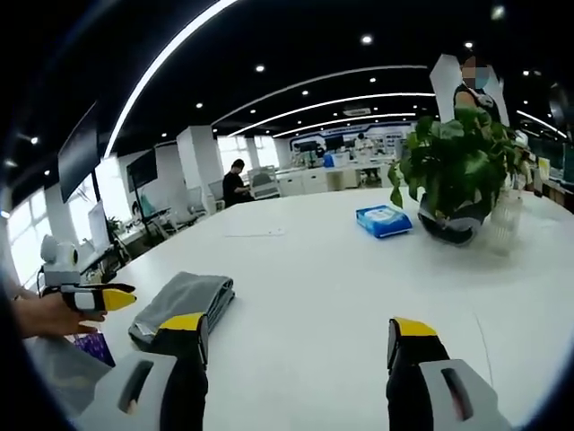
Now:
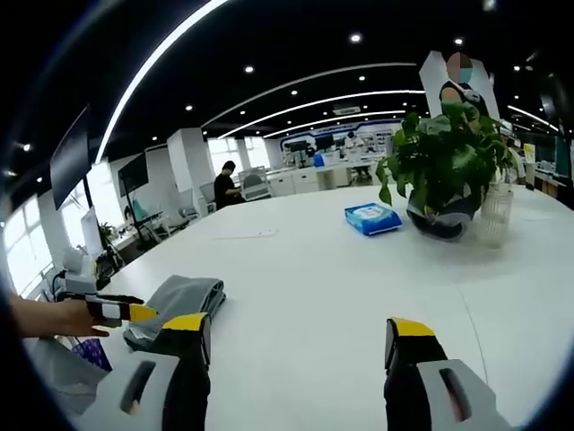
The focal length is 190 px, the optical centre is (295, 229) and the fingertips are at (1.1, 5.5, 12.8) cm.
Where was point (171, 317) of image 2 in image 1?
[171, 316]
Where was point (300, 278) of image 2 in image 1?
[310, 279]
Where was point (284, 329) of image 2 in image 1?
[293, 329]
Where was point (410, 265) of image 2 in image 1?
[419, 268]
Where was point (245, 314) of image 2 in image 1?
[252, 313]
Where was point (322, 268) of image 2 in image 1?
[332, 270]
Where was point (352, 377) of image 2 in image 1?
[356, 378]
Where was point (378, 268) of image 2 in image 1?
[388, 271]
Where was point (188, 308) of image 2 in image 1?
[196, 306]
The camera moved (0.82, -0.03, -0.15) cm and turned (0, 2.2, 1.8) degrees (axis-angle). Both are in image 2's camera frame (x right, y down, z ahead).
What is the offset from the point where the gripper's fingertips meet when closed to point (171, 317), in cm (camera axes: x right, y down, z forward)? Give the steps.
In image 1: (171, 316)
Lens distortion: too large to triangulate
Estimated depth ~ 23.9 cm
Right of the camera ~ -20.3 cm
Down from the camera ~ 14.4 cm
From the fingertips = (right, down, depth) - fingertips = (-20.3, 14.4, 23.9) - (1.1, 5.5, 12.8) = (-21.4, 8.9, 11.1) cm
Is that point where the fingertips would close? no
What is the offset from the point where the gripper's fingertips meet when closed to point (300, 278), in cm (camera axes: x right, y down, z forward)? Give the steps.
In image 1: (310, 279)
Lens distortion: small
Corrected for the turn = (310, 279) rotated by (0, -2.2, -1.8) degrees = (304, 278)
Parallax in x = 304 - 300 = 4 px, too small to triangulate
Estimated depth ~ 34.8 cm
Right of the camera ~ 1.1 cm
Down from the camera ~ 9.2 cm
From the fingertips = (right, down, depth) - fingertips = (1.1, 9.2, 34.8) - (1.1, 5.5, 12.8) = (0.0, 3.7, 22.0) cm
Is that point where the fingertips would close? no
